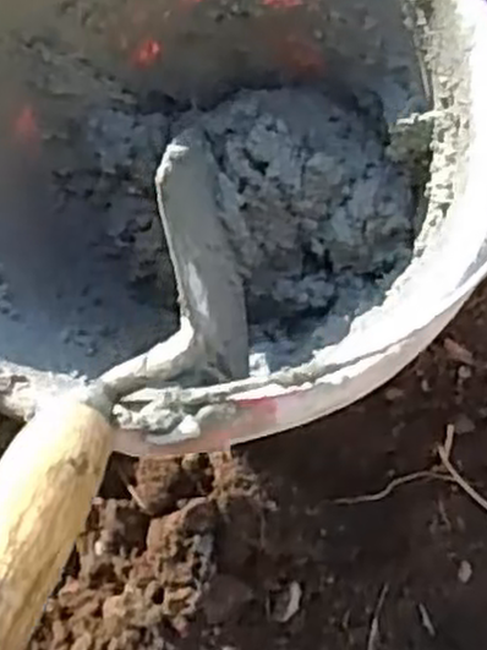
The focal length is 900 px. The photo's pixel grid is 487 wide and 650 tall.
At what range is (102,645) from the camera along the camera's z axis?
486 mm

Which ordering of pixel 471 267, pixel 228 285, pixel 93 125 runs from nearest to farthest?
pixel 471 267 < pixel 228 285 < pixel 93 125

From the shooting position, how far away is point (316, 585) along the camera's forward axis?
47.6cm

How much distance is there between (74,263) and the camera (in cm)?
45.8

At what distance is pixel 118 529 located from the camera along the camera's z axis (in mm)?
494

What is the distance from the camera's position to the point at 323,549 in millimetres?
475

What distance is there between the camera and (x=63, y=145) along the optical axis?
0.444 m

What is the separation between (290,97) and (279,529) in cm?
22.1

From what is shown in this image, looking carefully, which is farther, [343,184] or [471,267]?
[343,184]

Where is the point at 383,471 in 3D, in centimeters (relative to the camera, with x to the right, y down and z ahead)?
(7.6, 7.9, 49.3)

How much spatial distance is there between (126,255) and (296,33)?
14.0 cm

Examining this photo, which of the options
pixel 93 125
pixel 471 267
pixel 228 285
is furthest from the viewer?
pixel 93 125

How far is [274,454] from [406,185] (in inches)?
6.41

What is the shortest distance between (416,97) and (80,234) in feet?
0.599

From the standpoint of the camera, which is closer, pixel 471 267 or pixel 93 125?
pixel 471 267

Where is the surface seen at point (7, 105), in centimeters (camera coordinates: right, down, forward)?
(-10.9, -10.3, 42.8)

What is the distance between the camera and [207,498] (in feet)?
1.588

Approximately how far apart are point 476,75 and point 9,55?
0.690 feet

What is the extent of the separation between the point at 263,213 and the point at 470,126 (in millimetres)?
124

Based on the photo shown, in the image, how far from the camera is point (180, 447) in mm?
316

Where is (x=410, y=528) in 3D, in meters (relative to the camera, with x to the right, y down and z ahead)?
(0.087, 0.105, 0.475)

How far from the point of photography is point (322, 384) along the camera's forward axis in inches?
12.22
